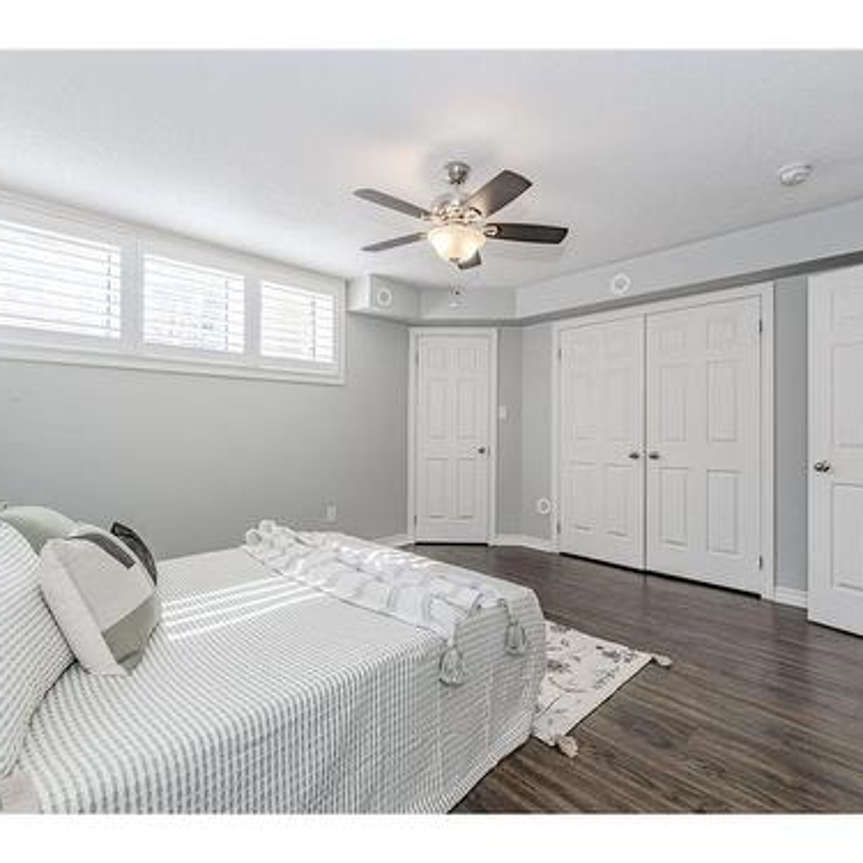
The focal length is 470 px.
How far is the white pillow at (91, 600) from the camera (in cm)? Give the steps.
Edges: (96, 526), (96, 674)
Physical size ≈ 36.4 cm
Apparent size = 674 - 526 = 148 px
Depth = focal length * physical size / apparent size = 470 * 36.4 / 148 = 115.6 cm
